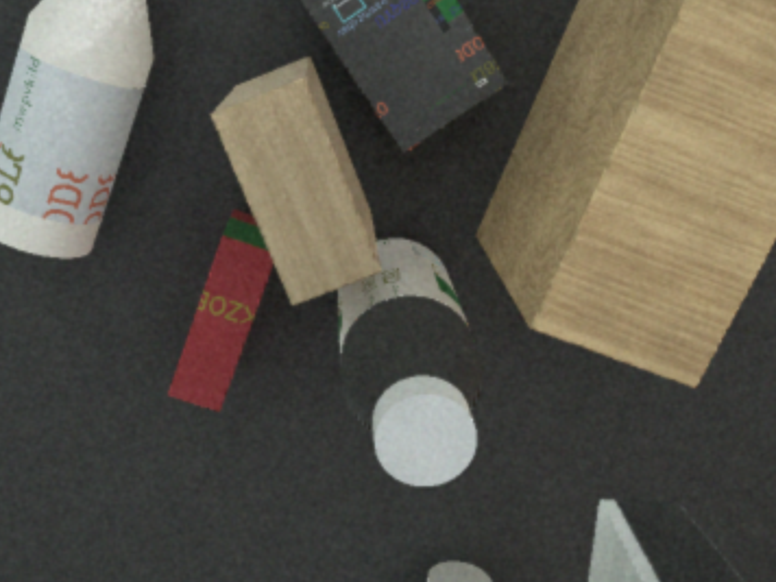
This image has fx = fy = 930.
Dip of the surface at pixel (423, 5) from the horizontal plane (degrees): 0
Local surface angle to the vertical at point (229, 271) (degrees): 90
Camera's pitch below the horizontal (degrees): 71
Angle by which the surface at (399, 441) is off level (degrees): 0
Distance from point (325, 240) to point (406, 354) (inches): 2.0
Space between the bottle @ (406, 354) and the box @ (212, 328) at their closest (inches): 1.2
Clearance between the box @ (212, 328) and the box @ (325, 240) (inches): 0.2
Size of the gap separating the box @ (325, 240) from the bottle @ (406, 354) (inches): 0.4
